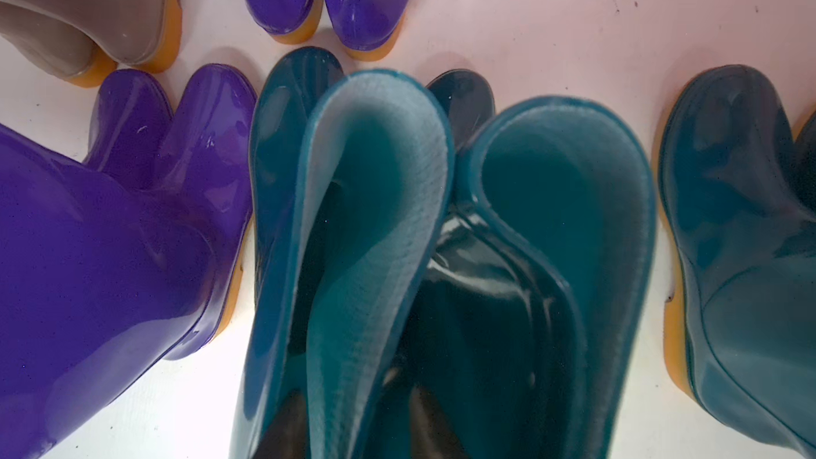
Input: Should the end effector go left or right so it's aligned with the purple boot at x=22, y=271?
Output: That's left.
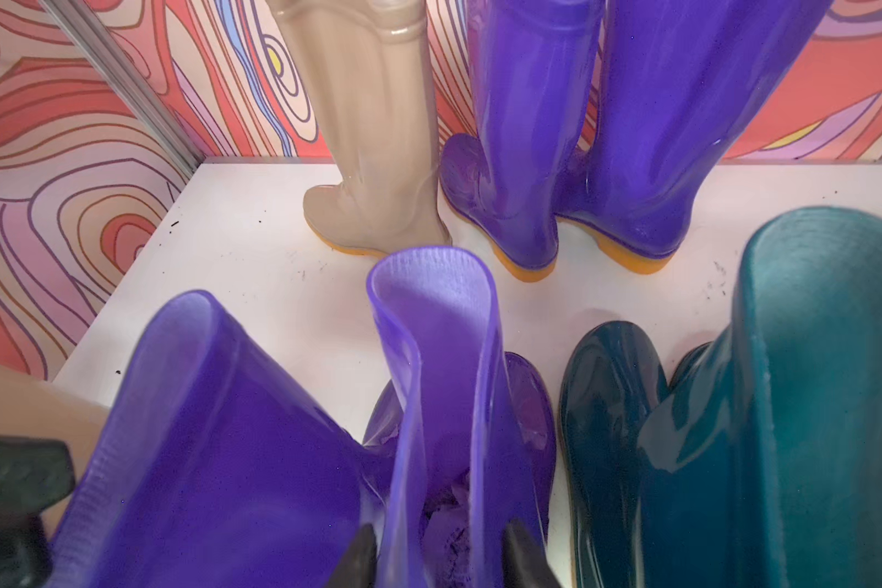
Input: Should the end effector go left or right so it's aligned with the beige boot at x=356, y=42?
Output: That's left.
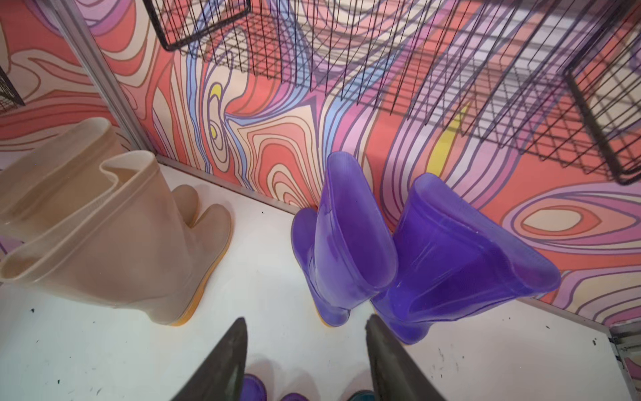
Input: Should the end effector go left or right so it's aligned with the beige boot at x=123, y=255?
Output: That's left.
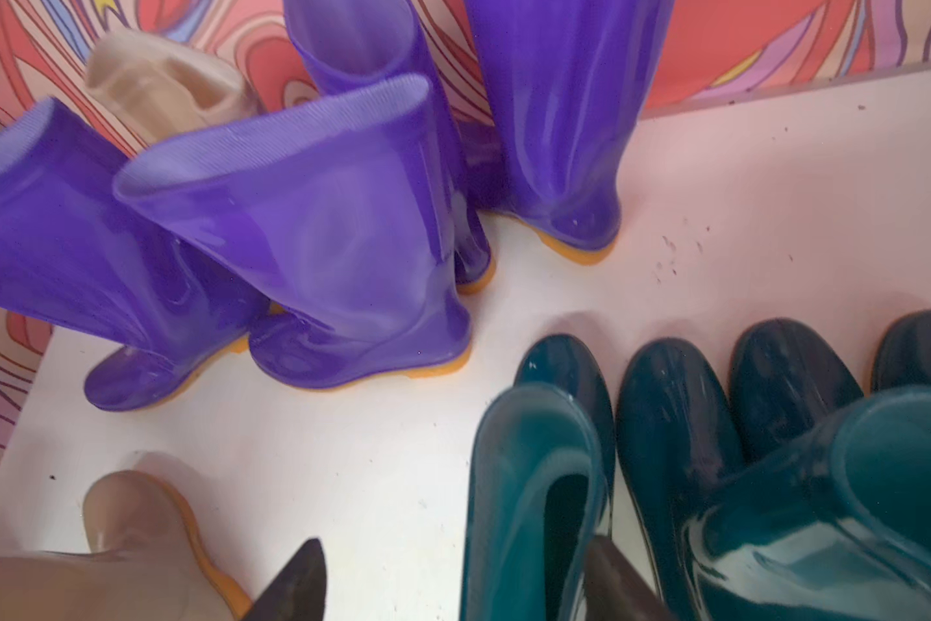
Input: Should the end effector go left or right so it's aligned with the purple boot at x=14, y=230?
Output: That's left.
